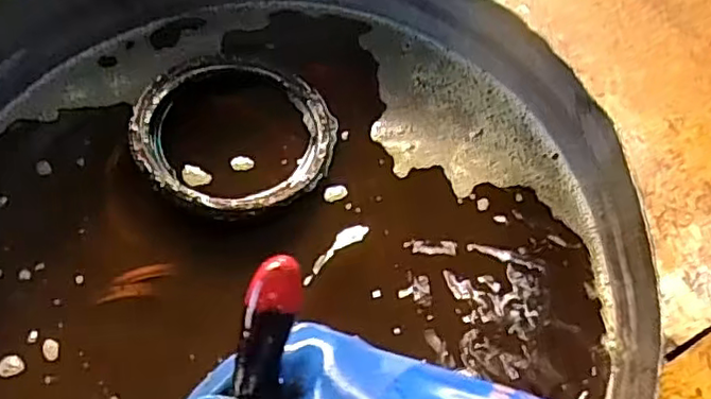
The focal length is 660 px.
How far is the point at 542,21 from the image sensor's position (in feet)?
3.40

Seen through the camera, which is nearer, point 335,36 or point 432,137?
point 432,137

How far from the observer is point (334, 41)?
24.51 inches

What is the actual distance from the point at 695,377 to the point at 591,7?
0.58m

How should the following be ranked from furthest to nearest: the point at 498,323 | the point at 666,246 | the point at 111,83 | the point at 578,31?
1. the point at 578,31
2. the point at 666,246
3. the point at 111,83
4. the point at 498,323

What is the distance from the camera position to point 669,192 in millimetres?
854

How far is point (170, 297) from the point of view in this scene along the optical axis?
50.6 centimetres

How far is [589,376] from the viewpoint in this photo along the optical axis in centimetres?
46.7

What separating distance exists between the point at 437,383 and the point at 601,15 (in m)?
0.87

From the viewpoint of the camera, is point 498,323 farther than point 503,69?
No

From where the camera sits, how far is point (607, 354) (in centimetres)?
47.1

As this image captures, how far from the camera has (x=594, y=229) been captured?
51.2cm

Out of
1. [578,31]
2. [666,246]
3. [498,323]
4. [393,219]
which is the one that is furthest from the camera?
[578,31]

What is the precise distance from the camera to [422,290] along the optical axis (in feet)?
1.62

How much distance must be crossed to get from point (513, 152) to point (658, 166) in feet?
1.36

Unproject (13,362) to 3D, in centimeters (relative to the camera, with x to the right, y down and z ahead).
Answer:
(-24.8, 11.8, 47.8)

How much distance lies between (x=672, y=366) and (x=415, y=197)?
41.3cm

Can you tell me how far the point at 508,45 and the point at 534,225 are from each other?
152mm

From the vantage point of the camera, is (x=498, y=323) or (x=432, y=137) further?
(x=432, y=137)

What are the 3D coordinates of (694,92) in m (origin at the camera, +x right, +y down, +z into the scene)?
(0.480, -0.151, 0.937)

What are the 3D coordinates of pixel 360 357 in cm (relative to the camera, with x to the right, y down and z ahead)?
(0.2, 8.1, 34.1)

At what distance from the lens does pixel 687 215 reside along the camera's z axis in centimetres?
83.1

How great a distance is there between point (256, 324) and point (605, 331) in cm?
28.1
